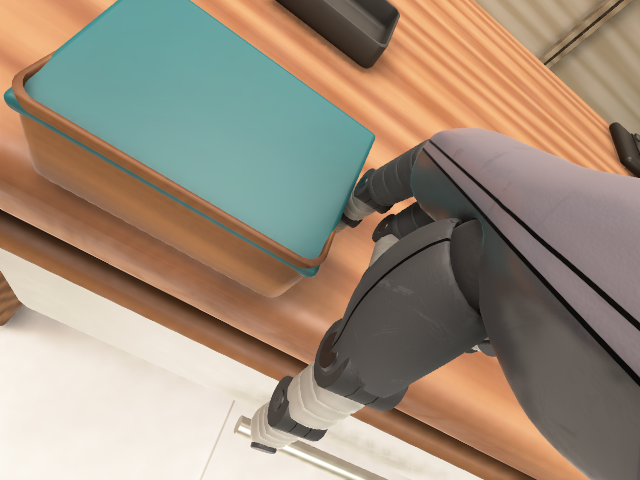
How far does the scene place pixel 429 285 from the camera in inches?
2.93

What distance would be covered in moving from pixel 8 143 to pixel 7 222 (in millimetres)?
60

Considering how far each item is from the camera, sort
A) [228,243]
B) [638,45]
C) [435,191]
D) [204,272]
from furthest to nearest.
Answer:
[638,45]
[204,272]
[228,243]
[435,191]

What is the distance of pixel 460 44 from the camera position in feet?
1.598

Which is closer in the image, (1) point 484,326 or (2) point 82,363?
(1) point 484,326

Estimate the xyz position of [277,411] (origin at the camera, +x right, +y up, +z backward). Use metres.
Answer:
(-0.014, -0.057, -0.117)

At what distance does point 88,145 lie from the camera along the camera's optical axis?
0.127 meters

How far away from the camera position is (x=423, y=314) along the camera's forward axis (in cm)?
7.6

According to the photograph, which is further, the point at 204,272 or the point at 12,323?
the point at 12,323

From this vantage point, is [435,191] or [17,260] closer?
[435,191]

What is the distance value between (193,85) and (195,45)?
21 millimetres

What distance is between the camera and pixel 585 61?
1.052 meters

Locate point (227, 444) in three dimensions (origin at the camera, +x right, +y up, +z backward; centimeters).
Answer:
(-21.3, -47.2, -81.5)

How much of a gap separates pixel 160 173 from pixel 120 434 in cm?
81.3

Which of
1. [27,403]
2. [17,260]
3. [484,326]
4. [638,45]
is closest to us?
[484,326]

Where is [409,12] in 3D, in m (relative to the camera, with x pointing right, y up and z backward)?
(0.113, 0.288, -0.448)

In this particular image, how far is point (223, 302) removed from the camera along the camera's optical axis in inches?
7.52

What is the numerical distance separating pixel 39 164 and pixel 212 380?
0.267m

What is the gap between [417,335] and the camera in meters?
0.078

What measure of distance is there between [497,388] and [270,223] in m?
0.199

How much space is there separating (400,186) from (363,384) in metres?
0.078

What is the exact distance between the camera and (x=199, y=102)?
0.150 meters

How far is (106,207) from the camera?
0.158 m
